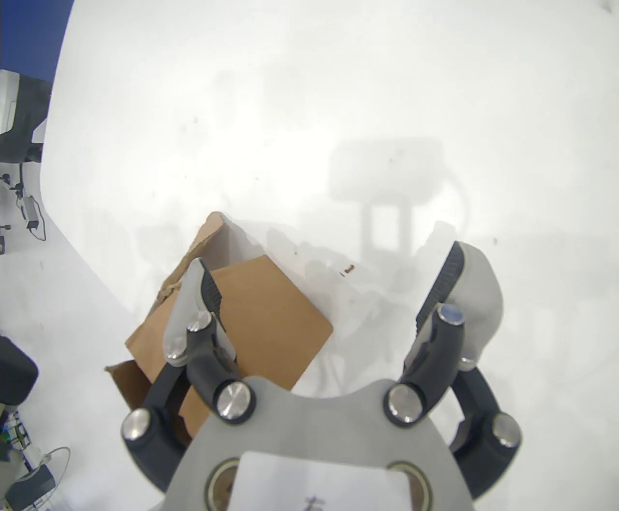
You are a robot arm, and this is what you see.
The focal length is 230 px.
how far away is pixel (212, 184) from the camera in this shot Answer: approx. 19.5 cm
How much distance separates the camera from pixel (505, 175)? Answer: approx. 12.6 cm
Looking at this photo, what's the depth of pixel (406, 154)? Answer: approx. 14.1 cm
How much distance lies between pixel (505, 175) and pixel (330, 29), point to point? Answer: approx. 14.1 cm
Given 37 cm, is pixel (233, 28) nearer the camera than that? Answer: yes
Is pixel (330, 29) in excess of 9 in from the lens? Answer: no
